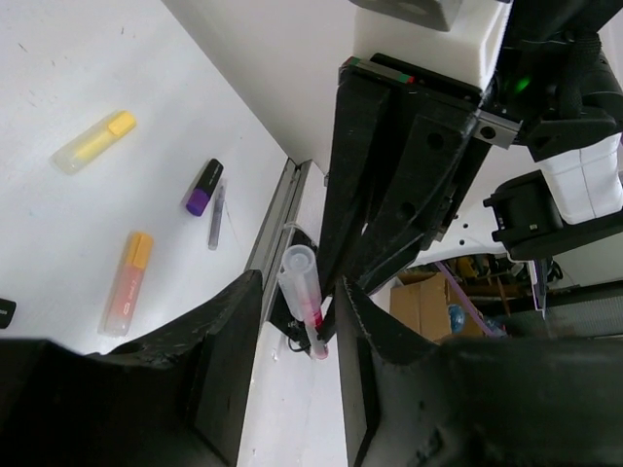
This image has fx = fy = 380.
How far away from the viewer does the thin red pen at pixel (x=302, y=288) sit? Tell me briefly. Close to 145 millimeters.
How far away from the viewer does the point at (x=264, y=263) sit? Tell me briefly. Close to 625 millimeters.
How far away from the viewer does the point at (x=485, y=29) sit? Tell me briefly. Close to 134 millimeters.
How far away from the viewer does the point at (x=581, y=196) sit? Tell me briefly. Close to 357 millimeters.
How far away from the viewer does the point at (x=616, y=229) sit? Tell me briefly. Close to 391 millimeters.
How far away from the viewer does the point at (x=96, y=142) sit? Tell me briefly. Close to 425 millimeters.
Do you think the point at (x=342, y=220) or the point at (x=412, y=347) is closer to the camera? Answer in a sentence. That's the point at (x=412, y=347).
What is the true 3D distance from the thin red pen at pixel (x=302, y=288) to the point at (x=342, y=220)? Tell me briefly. About 46 millimeters.
